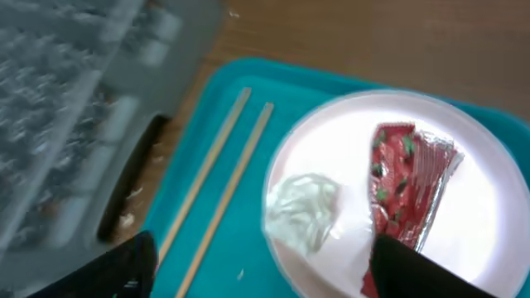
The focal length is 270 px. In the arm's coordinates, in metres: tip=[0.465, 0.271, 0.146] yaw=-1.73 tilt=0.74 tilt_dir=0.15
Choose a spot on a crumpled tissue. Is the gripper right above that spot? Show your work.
Crumpled tissue: pixel (302, 210)
Where the gripper would land: (308, 232)
Offset right in the picture ≈ -0.004 m
Offset up in the picture ≈ 0.018 m
Picture right, in the arm's axes = (cos(yaw), sin(yaw)) = (cos(-1.73), sin(-1.73)) = (-0.159, -0.987)
Picture up, in the arm's axes = (-sin(yaw), cos(yaw)) = (0.987, -0.159)
Move = offset right × picture right + offset up × picture up = -0.004 × (-0.159, -0.987) + 0.018 × (0.987, -0.159) = (0.018, 0.001) m
Target = tip + move = (0.465, 0.271) + (0.018, 0.001) = (0.483, 0.272) m
Distance to move = √(0.018² + 0.001²) = 0.018 m
Lined up (within 0.02 m)? 0.018 < 0.02, so yes
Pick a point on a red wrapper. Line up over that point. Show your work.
Red wrapper: pixel (407, 186)
Where the gripper would land: (308, 232)
Offset right in the picture ≈ 0.078 m
Offset up in the picture ≈ 0.035 m
Picture right, in the arm's axes = (cos(yaw), sin(yaw)) = (cos(-1.73), sin(-1.73)) = (-0.159, -0.987)
Picture up, in the arm's axes = (-sin(yaw), cos(yaw)) = (0.987, -0.159)
Move = offset right × picture right + offset up × picture up = 0.078 × (-0.159, -0.987) + 0.035 × (0.987, -0.159) = (0.022, -0.083) m
Target = tip + move = (0.465, 0.271) + (0.022, -0.083) = (0.487, 0.188) m
Distance to move = √(0.022² + (-0.083)²) = 0.086 m
Already lined up (within 0.02 m)? 0.086 ≥ 0.02, so no
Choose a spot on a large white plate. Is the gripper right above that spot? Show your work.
Large white plate: pixel (479, 247)
Where the gripper would land: (308, 232)
Offset right in the picture ≈ 0.121 m
Offset up in the picture ≈ -0.009 m
Picture right, in the arm's axes = (cos(yaw), sin(yaw)) = (cos(-1.73), sin(-1.73)) = (-0.159, -0.987)
Picture up, in the arm's axes = (-sin(yaw), cos(yaw)) = (0.987, -0.159)
Move = offset right × picture right + offset up × picture up = 0.121 × (-0.159, -0.987) + (-0.009) × (0.987, -0.159) = (-0.028, -0.118) m
Target = tip + move = (0.465, 0.271) + (-0.028, -0.118) = (0.437, 0.153) m
Distance to move = √((-0.028)² + (-0.118)²) = 0.121 m
Lined up (within 0.02 m)? 0.121 ≥ 0.02, so no
